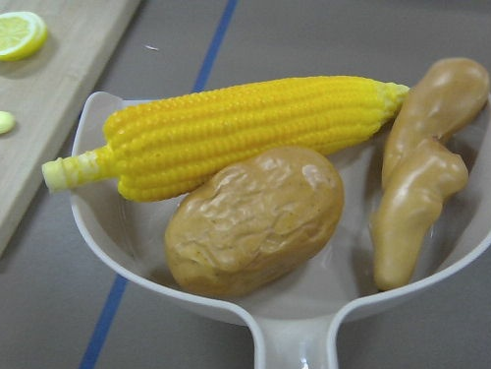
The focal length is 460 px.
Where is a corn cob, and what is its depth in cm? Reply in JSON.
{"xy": [238, 128], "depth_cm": 20.1}
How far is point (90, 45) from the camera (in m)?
0.42
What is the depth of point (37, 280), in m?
0.34
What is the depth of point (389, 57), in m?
0.42
